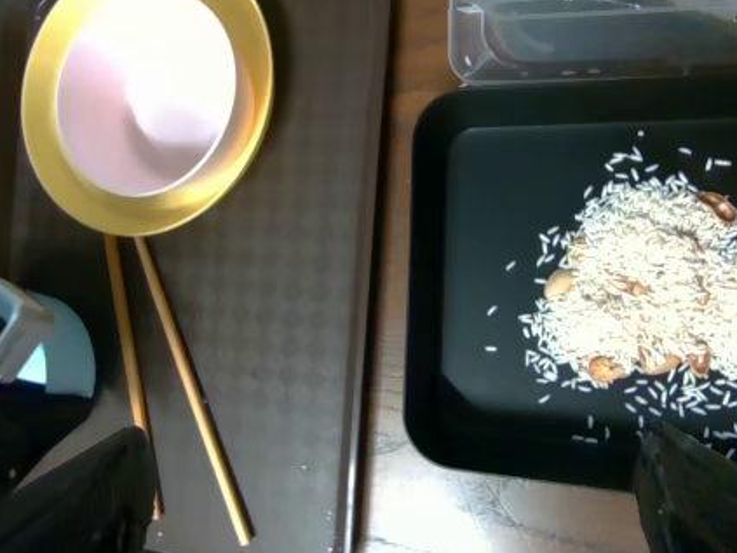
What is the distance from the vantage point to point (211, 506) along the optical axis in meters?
0.36

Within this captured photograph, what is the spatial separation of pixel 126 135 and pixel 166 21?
0.08m

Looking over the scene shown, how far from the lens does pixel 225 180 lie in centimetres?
34.3

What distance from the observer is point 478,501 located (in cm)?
31.2

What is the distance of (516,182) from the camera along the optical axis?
302mm

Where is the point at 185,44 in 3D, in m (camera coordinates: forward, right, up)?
(0.362, -0.117, 0.149)

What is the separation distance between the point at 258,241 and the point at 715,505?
0.31 m

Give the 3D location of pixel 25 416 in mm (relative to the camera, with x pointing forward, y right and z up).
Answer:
(298, -178, -72)

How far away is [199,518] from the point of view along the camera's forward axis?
0.37 meters

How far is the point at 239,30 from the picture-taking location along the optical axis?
13.32 inches

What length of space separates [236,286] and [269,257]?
0.03 m

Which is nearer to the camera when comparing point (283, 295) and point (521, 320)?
point (521, 320)

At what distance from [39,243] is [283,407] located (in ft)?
0.72

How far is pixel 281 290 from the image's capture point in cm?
34.9

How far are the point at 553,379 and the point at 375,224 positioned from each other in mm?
131

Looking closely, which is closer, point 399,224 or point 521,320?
point 521,320

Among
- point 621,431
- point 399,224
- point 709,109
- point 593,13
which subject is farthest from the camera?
point 399,224

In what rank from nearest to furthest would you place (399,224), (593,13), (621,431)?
(593,13), (621,431), (399,224)

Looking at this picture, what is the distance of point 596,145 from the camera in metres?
0.29

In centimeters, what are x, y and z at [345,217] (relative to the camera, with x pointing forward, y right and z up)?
(33.4, -1.3, 3.5)

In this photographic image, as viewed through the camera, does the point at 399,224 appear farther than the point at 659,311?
Yes

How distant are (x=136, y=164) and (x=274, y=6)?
5.31 inches

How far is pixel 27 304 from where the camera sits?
10.74 inches
